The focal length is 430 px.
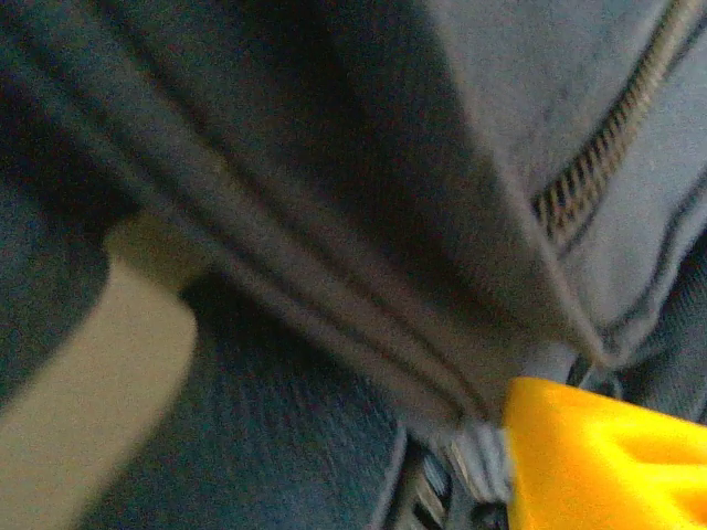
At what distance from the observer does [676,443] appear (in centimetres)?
6.6

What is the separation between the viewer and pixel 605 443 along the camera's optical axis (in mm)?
67

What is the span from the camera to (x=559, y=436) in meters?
0.07

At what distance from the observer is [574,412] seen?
0.07 metres

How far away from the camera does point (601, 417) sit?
0.07 meters

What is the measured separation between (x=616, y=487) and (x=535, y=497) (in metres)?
0.03

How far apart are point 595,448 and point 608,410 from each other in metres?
0.01

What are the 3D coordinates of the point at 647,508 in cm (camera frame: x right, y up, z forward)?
(3.5, -2.9, 5.1)

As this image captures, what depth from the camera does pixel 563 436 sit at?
68 millimetres

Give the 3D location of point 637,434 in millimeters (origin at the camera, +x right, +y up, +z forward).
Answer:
(47, -28, 70)

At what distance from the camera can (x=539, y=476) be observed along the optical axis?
0.08 m

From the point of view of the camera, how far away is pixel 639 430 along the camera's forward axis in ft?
0.23
